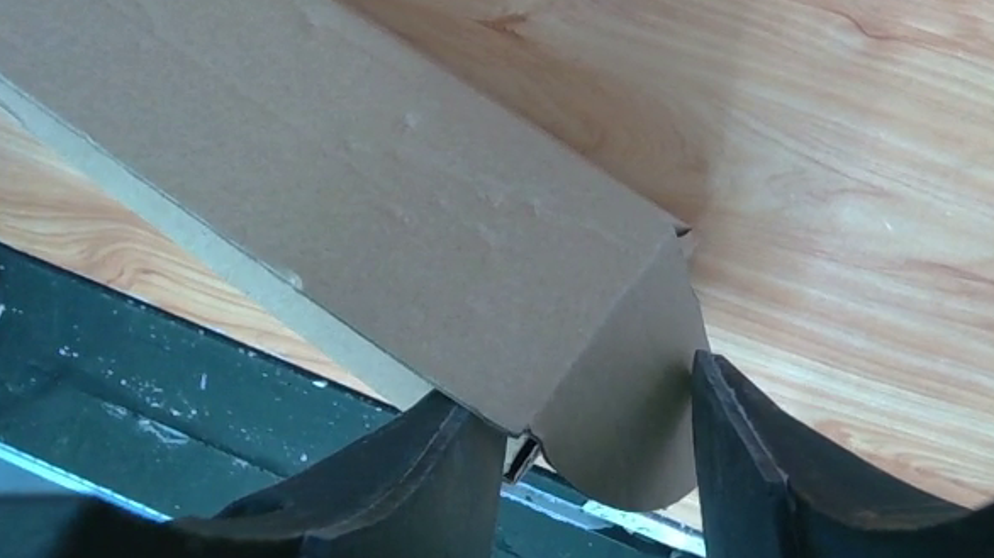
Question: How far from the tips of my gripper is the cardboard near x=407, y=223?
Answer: 4.5 cm

